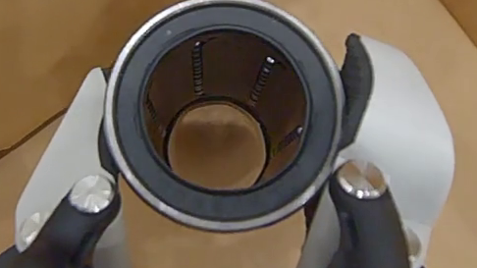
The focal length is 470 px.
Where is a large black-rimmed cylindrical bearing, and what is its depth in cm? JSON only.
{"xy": [236, 50], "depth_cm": 10.9}
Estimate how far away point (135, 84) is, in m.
0.10
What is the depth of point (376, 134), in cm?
9.1
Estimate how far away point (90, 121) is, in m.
0.10
